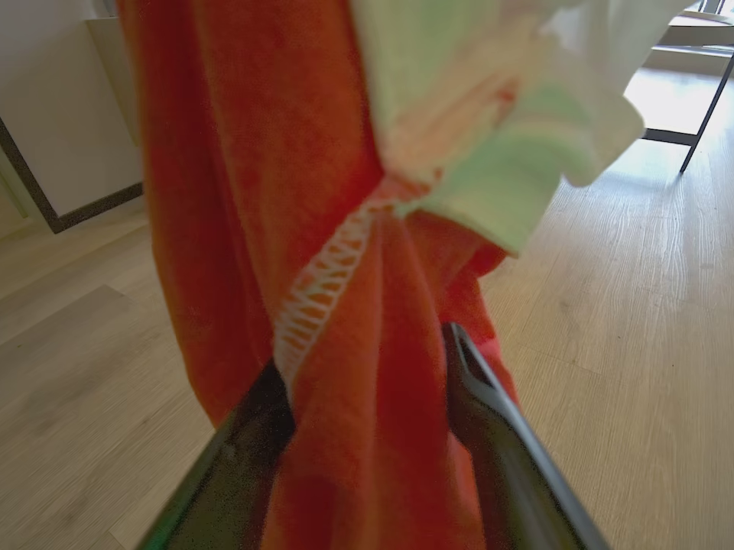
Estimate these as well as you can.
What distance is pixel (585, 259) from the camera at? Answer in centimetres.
89.5

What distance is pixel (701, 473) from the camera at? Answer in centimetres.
50.4

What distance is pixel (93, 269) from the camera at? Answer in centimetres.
97.9

